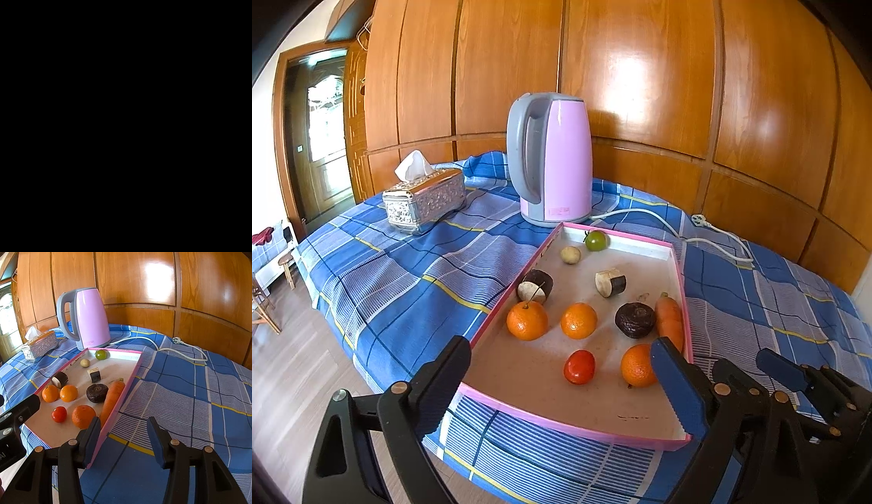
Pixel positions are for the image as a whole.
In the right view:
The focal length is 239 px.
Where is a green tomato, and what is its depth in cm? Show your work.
Pixel: (595, 240)
Opposite edges: (584, 240), (610, 240)
Apparent size = 610 - 584 = 26 px
Physical size ~ 4.1 cm
Distance = focal length * physical size / apparent size = 239 * 4.1 / 26 = 37.7 cm
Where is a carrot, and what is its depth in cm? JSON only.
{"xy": [670, 320], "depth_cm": 21.7}
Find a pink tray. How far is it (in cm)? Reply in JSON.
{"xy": [504, 298], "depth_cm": 23.6}
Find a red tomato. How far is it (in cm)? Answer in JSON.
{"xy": [580, 367], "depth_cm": 18.0}
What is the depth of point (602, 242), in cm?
35.7
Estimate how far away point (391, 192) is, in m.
0.380
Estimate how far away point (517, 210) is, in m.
0.496
